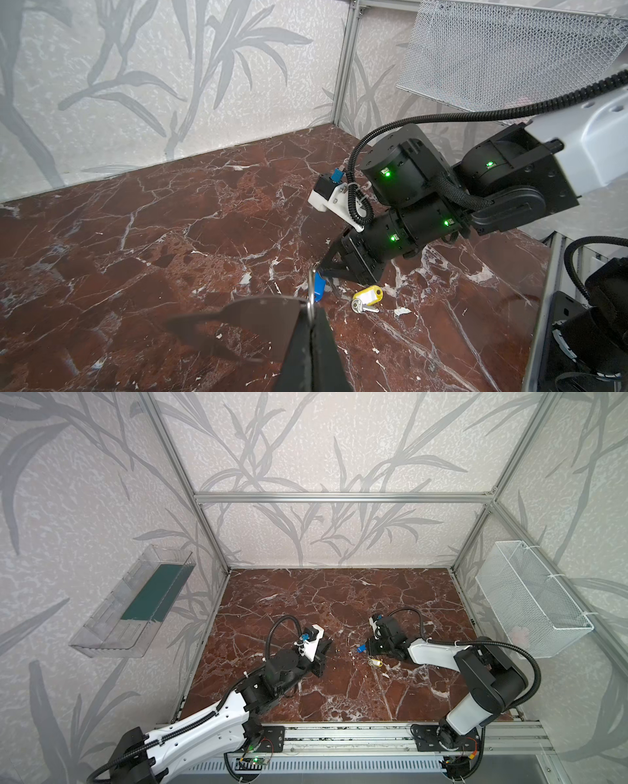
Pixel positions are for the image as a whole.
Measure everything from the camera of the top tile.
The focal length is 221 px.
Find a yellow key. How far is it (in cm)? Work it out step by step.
Pixel: (367, 299)
Edge pixels: (352, 300), (382, 298)
Span in the image = sqrt((382 - 352)^2 + (300 - 298)^2) = 30 px
Real span: about 4.6 cm
Distance = focal length * real span / span in the image = 221 * 4.6 / 30 = 33.9 cm
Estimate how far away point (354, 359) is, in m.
0.280
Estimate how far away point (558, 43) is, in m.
0.428
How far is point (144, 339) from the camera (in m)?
0.266
